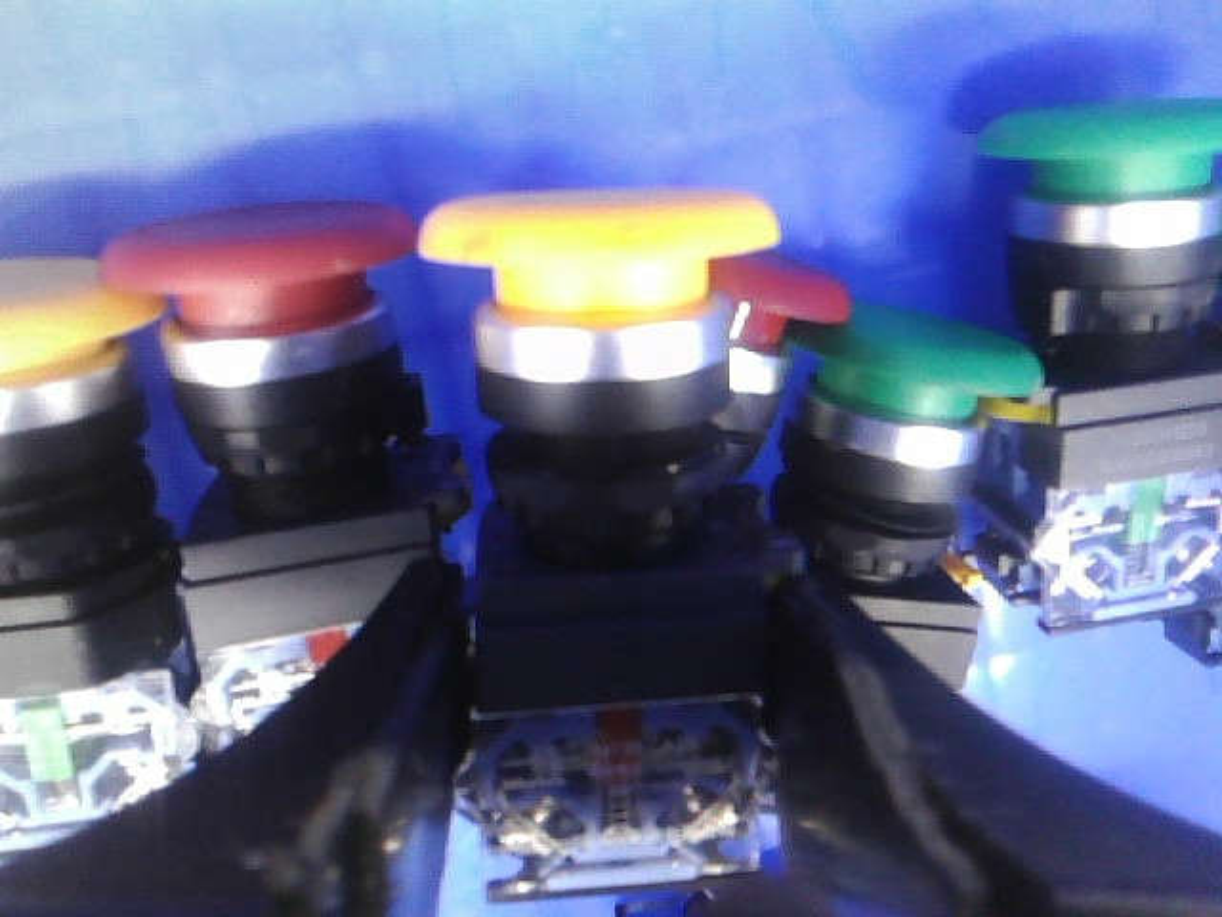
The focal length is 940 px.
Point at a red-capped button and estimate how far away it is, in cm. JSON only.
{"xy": [264, 268], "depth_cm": 11.2}
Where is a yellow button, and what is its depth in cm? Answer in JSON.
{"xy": [583, 256], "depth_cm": 10.1}
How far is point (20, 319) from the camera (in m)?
0.110
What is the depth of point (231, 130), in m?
0.138
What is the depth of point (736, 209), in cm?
10.6
